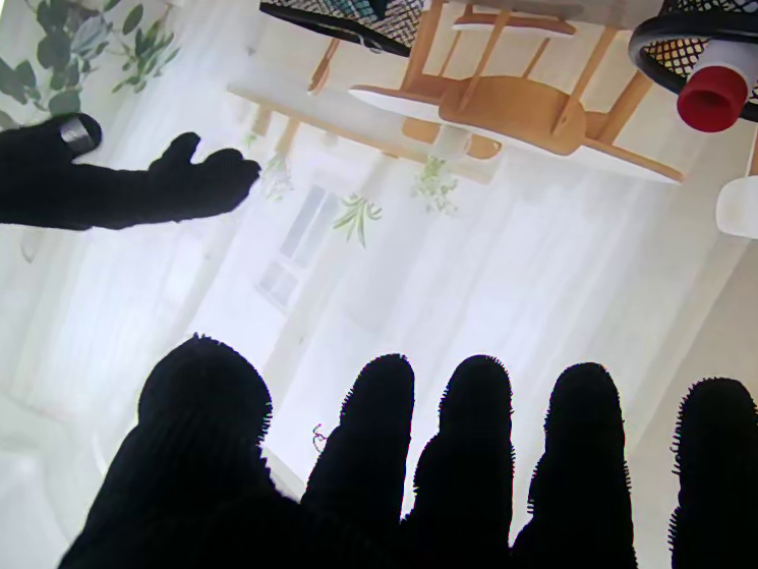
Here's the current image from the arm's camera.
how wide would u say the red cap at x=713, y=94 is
14 millimetres.
